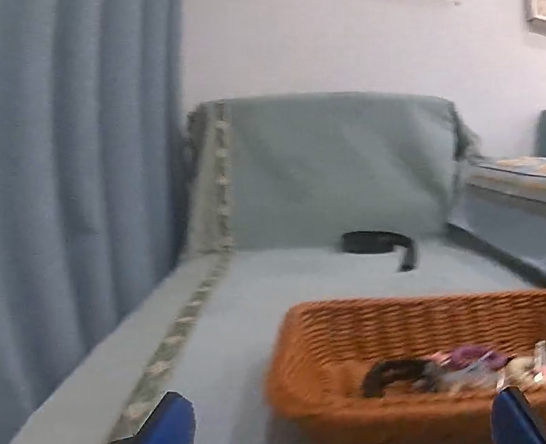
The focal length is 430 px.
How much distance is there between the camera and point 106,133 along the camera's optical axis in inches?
31.42

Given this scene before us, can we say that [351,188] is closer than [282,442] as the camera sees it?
No

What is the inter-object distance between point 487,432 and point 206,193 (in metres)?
1.055

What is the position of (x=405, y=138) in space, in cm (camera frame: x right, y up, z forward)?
(38.3, 25.5, 120.8)

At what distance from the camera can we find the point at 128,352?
0.518 meters

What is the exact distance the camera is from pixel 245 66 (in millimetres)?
1364

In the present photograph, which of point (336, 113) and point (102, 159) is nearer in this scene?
point (102, 159)

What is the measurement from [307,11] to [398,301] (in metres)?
1.228

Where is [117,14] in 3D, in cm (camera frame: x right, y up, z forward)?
(-33.7, 43.8, 78.5)

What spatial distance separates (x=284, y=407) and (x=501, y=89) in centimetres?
148.3

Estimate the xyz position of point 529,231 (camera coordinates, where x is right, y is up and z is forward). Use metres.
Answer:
(0.518, -0.006, 0.761)

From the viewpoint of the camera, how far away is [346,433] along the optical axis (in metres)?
0.247

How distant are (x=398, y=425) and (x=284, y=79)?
127.8 cm

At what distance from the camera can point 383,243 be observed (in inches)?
42.23

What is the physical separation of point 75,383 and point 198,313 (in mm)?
235

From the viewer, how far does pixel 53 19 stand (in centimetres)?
56.2

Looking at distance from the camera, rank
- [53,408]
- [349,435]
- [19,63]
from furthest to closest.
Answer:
[19,63] > [53,408] > [349,435]

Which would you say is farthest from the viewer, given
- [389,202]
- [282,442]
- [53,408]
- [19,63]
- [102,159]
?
[389,202]

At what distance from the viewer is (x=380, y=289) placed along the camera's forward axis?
674mm

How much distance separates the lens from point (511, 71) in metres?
1.325

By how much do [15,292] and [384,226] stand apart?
3.086ft

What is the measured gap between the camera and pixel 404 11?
131.9 centimetres

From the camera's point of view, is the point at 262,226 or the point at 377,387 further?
the point at 262,226
